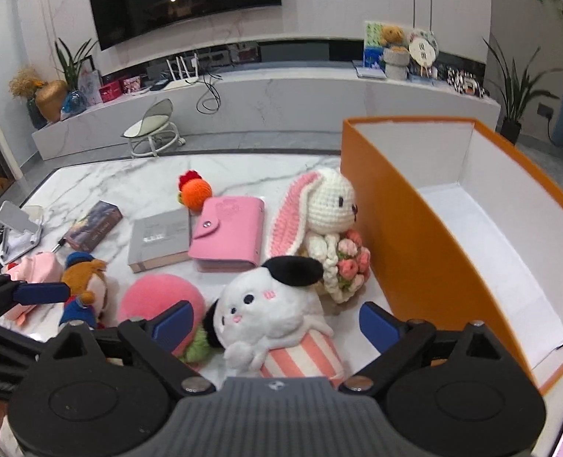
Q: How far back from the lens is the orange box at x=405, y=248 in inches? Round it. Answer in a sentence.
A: The depth of the orange box at x=405, y=248 is 8 inches.
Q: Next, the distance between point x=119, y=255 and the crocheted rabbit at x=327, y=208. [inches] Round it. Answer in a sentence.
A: Measured point to point, point x=119, y=255 and the crocheted rabbit at x=327, y=208 are 11 inches apart.
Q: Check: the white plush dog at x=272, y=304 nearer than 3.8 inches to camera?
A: No
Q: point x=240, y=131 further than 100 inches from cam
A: No
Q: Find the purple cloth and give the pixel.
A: I don't see any purple cloth in this image.
